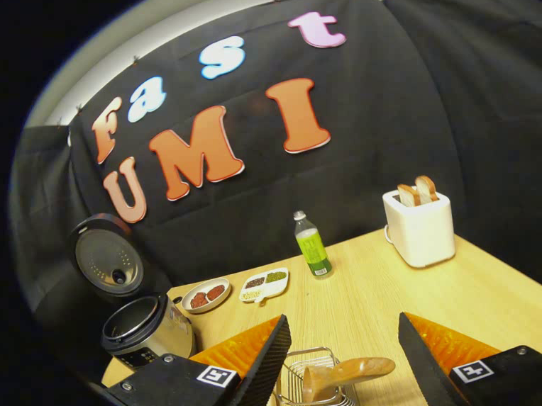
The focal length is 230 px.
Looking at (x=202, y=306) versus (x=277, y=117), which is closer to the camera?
(x=202, y=306)

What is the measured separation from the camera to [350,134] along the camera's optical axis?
0.735 meters

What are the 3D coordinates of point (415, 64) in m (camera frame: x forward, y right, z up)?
(0.604, 0.498, 0.649)

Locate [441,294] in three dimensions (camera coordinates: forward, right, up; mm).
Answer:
(300, 305, -196)

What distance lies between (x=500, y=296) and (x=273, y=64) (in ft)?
3.383

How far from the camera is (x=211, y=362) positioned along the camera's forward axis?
8.5 centimetres

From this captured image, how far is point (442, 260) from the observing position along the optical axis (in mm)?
384

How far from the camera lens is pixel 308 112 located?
0.749 metres

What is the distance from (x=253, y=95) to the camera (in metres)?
0.771

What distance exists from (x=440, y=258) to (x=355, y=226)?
16.72 inches

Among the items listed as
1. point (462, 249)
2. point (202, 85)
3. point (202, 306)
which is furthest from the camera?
point (202, 85)

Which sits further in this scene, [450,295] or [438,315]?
[450,295]

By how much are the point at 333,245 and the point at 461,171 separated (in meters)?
0.625

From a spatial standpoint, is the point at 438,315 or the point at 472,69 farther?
the point at 472,69

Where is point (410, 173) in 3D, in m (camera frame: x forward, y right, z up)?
(0.713, 0.500, 0.132)

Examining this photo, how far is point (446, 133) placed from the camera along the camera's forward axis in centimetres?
63.6

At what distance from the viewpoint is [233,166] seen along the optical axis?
84.0 centimetres

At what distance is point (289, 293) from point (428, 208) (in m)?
0.426

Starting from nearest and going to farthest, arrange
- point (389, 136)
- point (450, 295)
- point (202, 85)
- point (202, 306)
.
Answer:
point (450, 295) → point (202, 306) → point (389, 136) → point (202, 85)

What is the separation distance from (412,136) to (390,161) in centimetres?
14.5

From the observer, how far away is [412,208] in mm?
387

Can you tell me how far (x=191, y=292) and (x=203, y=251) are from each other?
0.720 feet

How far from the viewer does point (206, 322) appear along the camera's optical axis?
0.576 m
